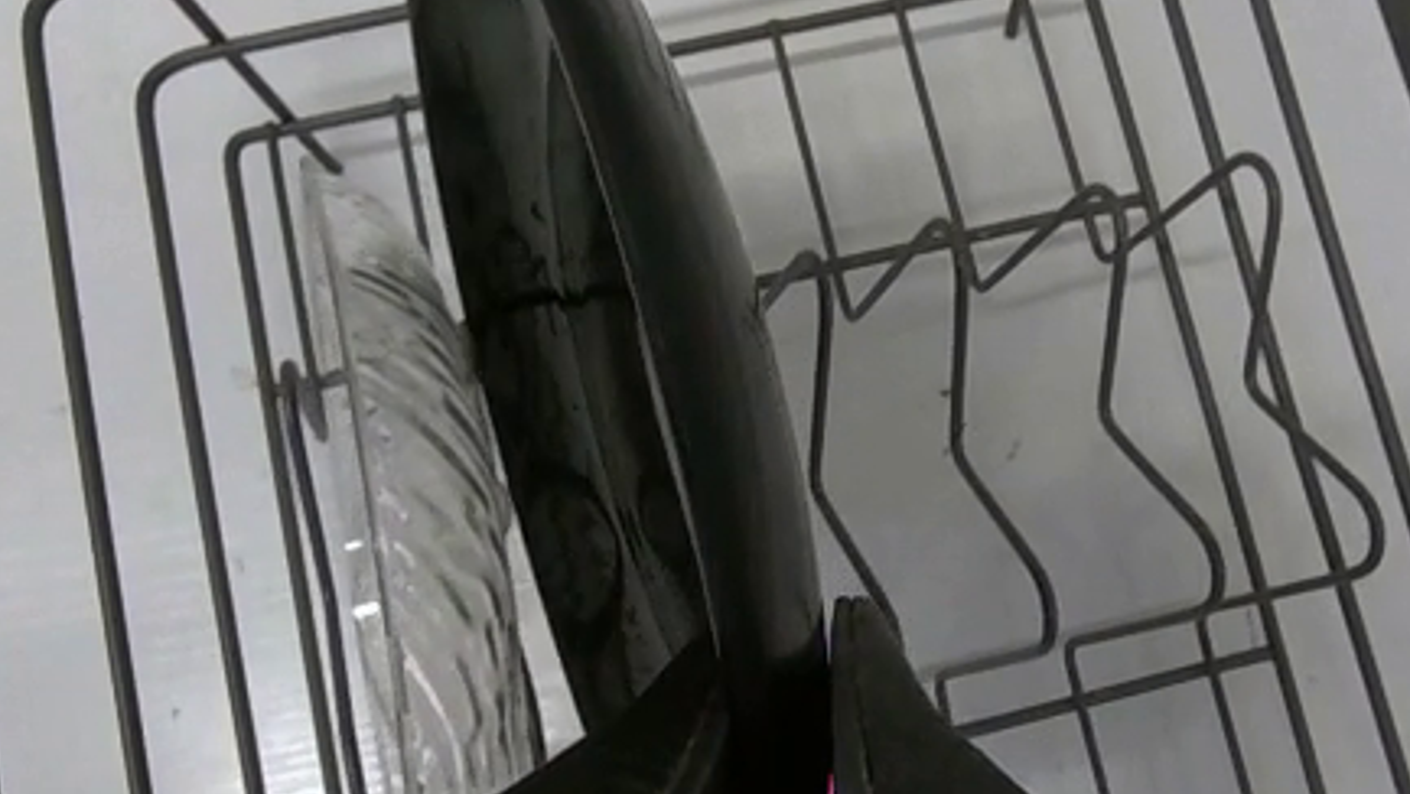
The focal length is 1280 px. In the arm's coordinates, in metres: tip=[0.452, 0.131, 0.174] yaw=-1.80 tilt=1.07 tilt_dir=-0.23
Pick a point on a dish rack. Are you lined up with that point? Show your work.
Dish rack: pixel (1186, 606)
Spot straight below the gripper: (798, 629)
Offset right in the picture ≈ 0.085 m
Offset up in the picture ≈ 0.017 m
Picture right, in the arm's axes = (cos(yaw), sin(yaw)) = (cos(-1.80), sin(-1.80)) = (-0.227, -0.974)
Picture up, in the arm's axes = (-sin(yaw), cos(yaw)) = (0.974, -0.227)
Move = offset right * picture right + offset up * picture up = 0.085 * (-0.227, -0.974) + 0.017 * (0.974, -0.227) = (-0.003, -0.087) m
Target = tip + move = (0.452, 0.131) + (-0.003, -0.087) = (0.449, 0.044) m
Distance to move = sqrt((-0.003)^2 + (-0.087)^2) = 0.087 m
Lined up (within 0.02 m)? 0.087 >= 0.02, so no
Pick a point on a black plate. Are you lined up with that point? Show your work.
Black plate: pixel (555, 245)
Spot straight below the gripper: (798, 629)
Offset right in the picture ≈ -0.037 m
Offset up in the picture ≈ 0.057 m
Picture right, in the arm's axes = (cos(yaw), sin(yaw)) = (cos(-1.80), sin(-1.80)) = (-0.227, -0.974)
Picture up, in the arm's axes = (-sin(yaw), cos(yaw)) = (0.974, -0.227)
Move = offset right * picture right + offset up * picture up = -0.037 * (-0.227, -0.974) + 0.057 * (0.974, -0.227) = (0.064, 0.023) m
Target = tip + move = (0.452, 0.131) + (0.064, 0.023) = (0.516, 0.154) m
Distance to move = sqrt(0.064^2 + 0.023^2) = 0.068 m
Lined up (within 0.02 m)? 0.068 >= 0.02, so no
